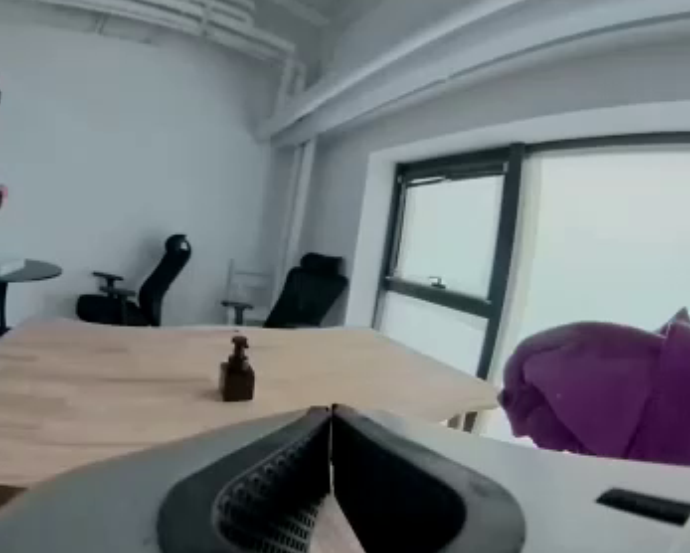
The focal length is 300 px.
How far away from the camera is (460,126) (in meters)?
1.46

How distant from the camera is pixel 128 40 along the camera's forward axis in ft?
6.00

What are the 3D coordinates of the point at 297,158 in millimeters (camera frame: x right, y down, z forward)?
(-424, -1074, 2573)

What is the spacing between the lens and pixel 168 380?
2.086 feet

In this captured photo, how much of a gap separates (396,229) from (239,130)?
1.78 metres

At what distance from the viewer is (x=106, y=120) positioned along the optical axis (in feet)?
6.18

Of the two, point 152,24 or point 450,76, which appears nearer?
point 450,76

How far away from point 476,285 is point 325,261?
3.566ft

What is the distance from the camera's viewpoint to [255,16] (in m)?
2.09

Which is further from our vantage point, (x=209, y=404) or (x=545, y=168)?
(x=545, y=168)

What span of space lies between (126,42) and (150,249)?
1916 millimetres

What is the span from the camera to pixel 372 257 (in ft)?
7.27

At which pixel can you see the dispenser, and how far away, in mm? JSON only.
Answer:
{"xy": [235, 370], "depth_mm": 637}

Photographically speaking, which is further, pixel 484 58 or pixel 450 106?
pixel 450 106

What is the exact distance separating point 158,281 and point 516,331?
2.44 m

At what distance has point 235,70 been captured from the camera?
2.45 m

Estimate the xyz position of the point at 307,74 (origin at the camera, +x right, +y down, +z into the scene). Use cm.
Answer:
(-33.9, -193.3, 250.9)

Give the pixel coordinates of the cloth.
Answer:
[609, 388]

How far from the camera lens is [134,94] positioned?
6.489 feet
